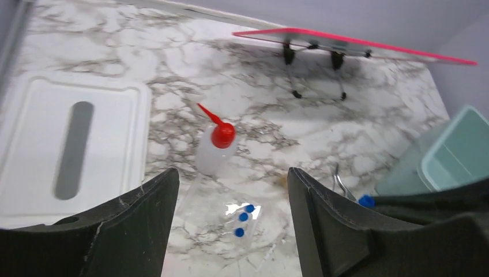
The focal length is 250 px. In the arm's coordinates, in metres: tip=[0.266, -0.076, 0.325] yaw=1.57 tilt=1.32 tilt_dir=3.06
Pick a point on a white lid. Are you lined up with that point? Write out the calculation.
White lid: pixel (75, 143)
Going straight down, the gripper lands at: (184, 227)
Error right in the picture: about -0.189 m
Error up in the picture: about 0.121 m
Picture right, in the arm's axes = (cos(yaw), sin(yaw)) = (cos(1.57), sin(1.57)) = (0.001, 1.000)
Picture up, in the arm's axes = (-sin(yaw), cos(yaw)) = (-1.000, 0.001)
Move = error right * picture right + error up * picture up = -0.189 * (0.001, 1.000) + 0.121 * (-1.000, 0.001) = (-0.121, -0.189) m
New position = tip + move = (0.266, -0.076) + (-0.121, -0.189) = (0.145, -0.265) m
Length of the move = sqrt((-0.121)^2 + (-0.189)^2) = 0.224 m
Lined up (within 0.02 m)? 0.224 >= 0.02, so no
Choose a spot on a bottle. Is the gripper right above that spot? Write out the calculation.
Bottle: pixel (217, 151)
Going straight down, the gripper lands at: (184, 227)
Error right in the picture: about 0.028 m
Error up in the picture: about 0.099 m
Picture right, in the arm's axes = (cos(yaw), sin(yaw)) = (cos(1.57), sin(1.57)) = (0.001, 1.000)
Picture up, in the arm's axes = (-sin(yaw), cos(yaw)) = (-1.000, 0.001)
Move = error right * picture right + error up * picture up = 0.028 * (0.001, 1.000) + 0.099 * (-1.000, 0.001) = (-0.099, 0.028) m
New position = tip + move = (0.266, -0.076) + (-0.099, 0.028) = (0.167, -0.048) m
Length of the move = sqrt((-0.099)^2 + 0.028^2) = 0.103 m
Lined up (within 0.02 m)? 0.103 >= 0.02, so no
